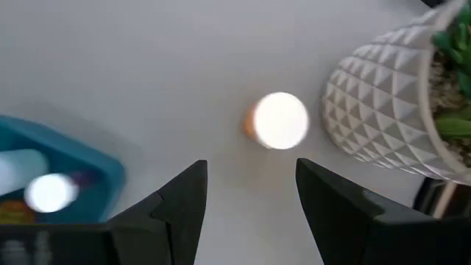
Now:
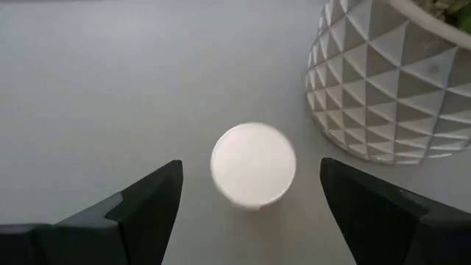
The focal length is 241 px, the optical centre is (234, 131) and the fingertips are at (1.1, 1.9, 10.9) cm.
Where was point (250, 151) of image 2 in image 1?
[283, 113]
